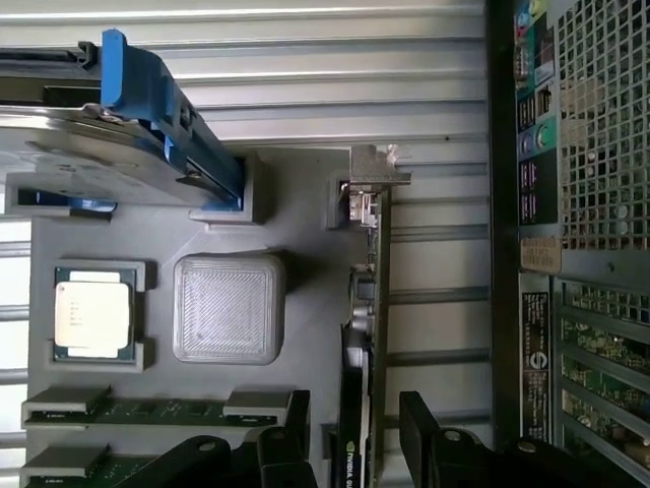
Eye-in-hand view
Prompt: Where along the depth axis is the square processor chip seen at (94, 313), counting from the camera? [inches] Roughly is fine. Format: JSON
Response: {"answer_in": 9}

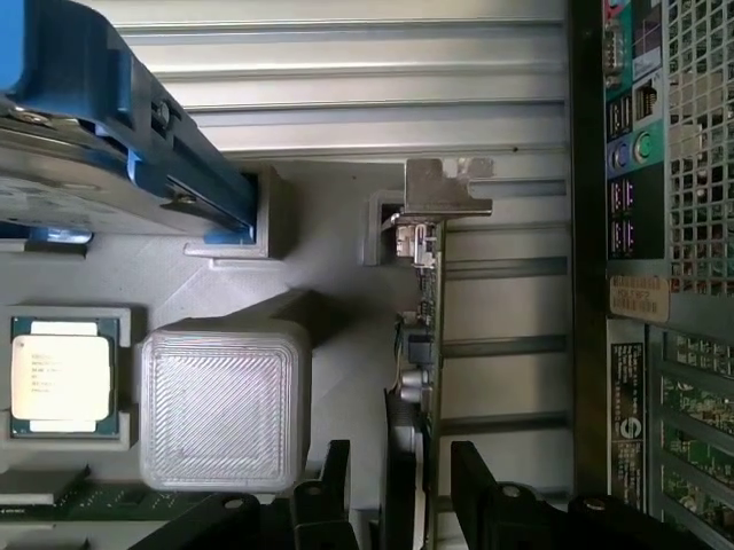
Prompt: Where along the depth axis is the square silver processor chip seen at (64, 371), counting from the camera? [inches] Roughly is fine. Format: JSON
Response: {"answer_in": 8}

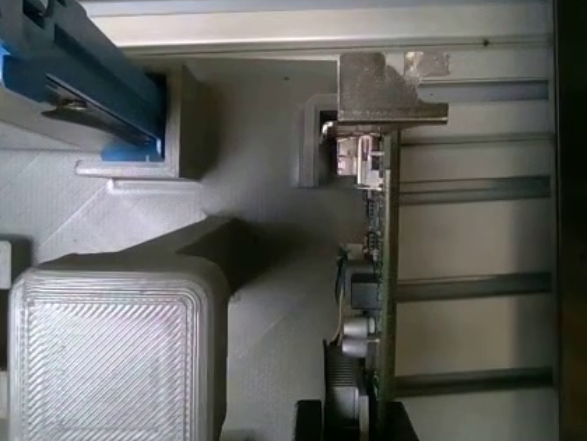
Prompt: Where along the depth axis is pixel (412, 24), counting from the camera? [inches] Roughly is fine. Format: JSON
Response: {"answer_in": 9}

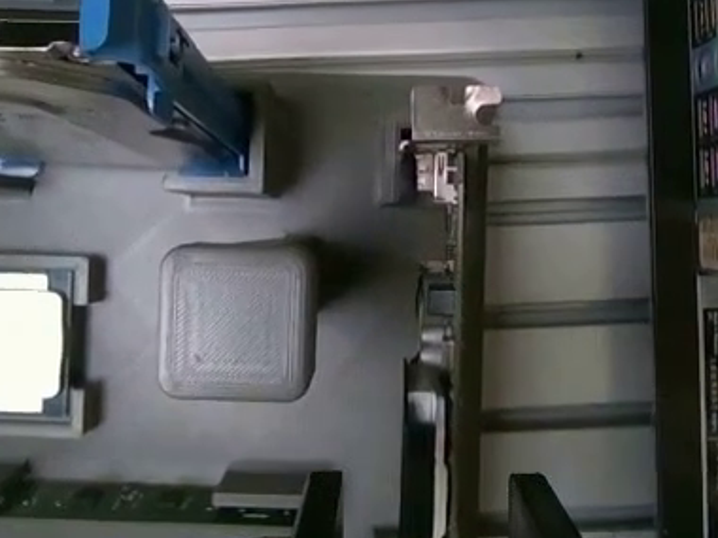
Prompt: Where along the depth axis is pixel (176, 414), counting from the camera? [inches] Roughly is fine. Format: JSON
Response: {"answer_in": 11}

